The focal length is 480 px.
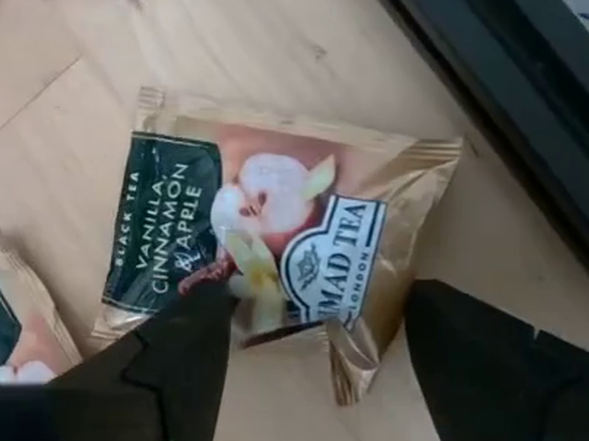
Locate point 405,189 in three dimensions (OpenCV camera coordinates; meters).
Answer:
(0.020, -0.006, 0.088)

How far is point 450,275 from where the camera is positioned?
92 mm

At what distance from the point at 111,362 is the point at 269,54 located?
6.3 cm

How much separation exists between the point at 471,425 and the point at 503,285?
0.026 meters

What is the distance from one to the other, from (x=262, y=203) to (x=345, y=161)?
0.018 m

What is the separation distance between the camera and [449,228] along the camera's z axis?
9.1 centimetres

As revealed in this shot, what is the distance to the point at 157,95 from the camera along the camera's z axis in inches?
3.67

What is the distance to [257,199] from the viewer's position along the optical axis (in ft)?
0.300

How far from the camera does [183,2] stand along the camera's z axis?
9.3 centimetres

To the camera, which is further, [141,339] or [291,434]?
[291,434]

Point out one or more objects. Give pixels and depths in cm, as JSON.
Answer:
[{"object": "glossy crinkled foil sachet", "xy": [271, 241], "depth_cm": 9.2}]

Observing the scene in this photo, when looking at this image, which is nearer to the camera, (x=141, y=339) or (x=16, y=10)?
(x=141, y=339)

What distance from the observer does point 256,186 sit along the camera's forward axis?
91 millimetres

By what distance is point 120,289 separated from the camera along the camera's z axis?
0.097m

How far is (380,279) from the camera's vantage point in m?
0.091

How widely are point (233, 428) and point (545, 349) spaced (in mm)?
63

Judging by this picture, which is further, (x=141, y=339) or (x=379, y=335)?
(x=379, y=335)

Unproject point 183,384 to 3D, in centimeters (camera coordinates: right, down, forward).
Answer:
(-1.6, 2.4, 6.8)
